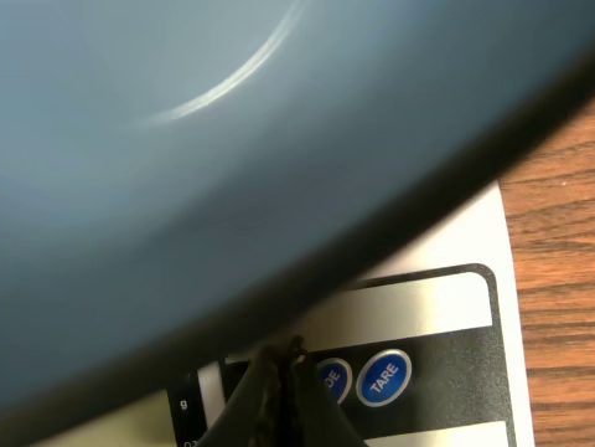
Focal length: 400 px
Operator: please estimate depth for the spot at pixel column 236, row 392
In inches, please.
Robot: 2.7
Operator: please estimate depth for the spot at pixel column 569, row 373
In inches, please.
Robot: 4.5
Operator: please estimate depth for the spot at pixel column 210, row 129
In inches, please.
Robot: 4.7
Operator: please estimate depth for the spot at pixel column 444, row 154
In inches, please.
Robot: 4.8
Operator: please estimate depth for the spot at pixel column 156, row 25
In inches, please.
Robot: 4.7
